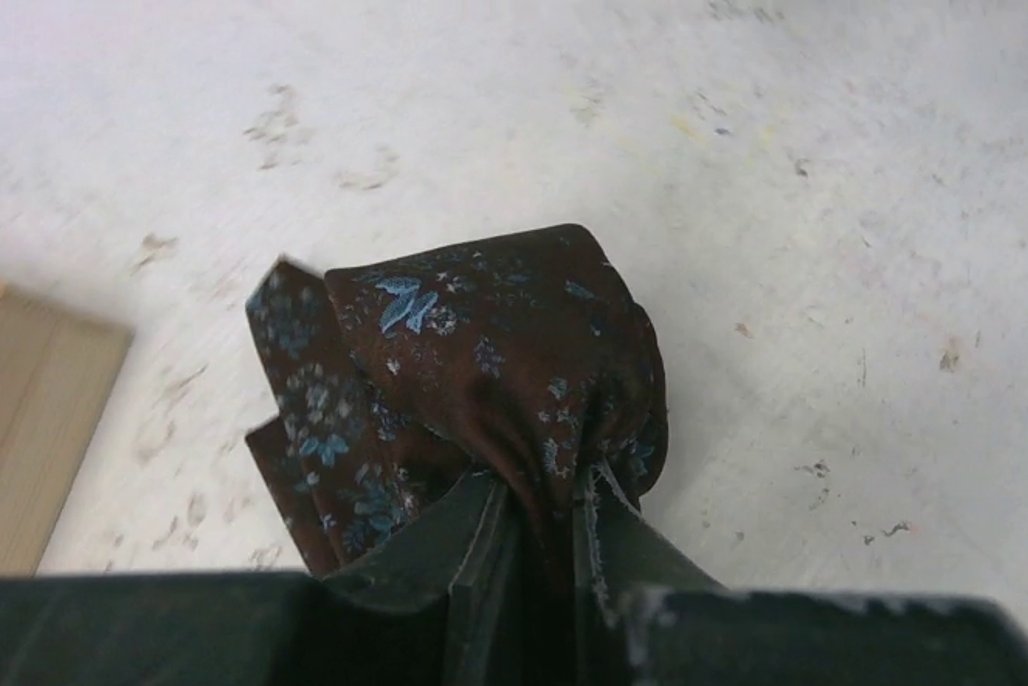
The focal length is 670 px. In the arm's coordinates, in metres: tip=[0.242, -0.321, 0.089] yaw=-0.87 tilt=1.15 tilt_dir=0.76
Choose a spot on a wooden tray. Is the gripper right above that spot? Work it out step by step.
Wooden tray: at (22, 360)
Where the gripper would land: (550, 457)
Gap right in the image: about -0.182 m
Gap up in the image: about 0.038 m
Image right, in the arm's axes = (cos(yaw), sin(yaw)) = (cos(-0.87), sin(-0.87)) = (0.645, -0.764)
Image up, in the arm's axes = (-sin(yaw), cos(yaw)) = (0.764, 0.645)
Move = gap right * image right + gap up * image up = -0.182 * (0.645, -0.764) + 0.038 * (0.764, 0.645) = (-0.088, 0.164) m
Goal = tip + move = (0.242, -0.321) + (-0.088, 0.164) = (0.154, -0.157) m
Distance to move = sqrt((-0.088)^2 + 0.164^2) = 0.186 m
Lined up (within 0.02 m)? 0.186 >= 0.02, so no
